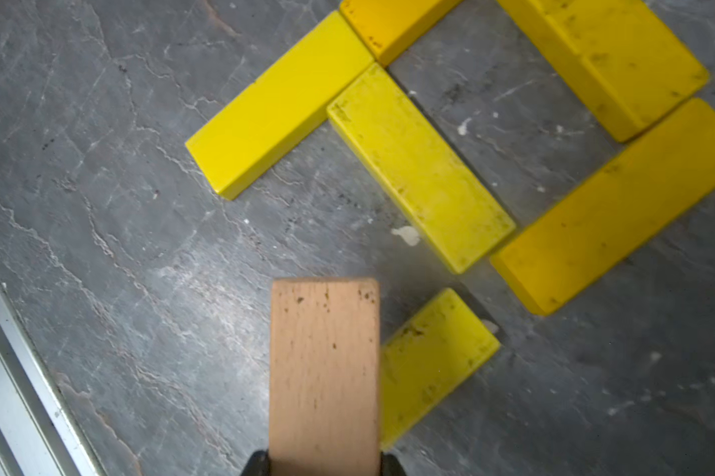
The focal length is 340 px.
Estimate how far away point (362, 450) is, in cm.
8.0
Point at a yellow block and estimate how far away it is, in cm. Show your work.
Position in the image: (276, 110)
Endpoints: (205, 174), (359, 39)
Apparent size = sqrt((359 - 205)**2 + (174 - 39)**2) = 205 px
True size ~ 8.7 cm
Depth = focal length * true size / apparent size = 340 * 8.7 / 205 = 14.4 cm
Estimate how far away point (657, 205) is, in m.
0.12
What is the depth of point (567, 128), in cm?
14.3
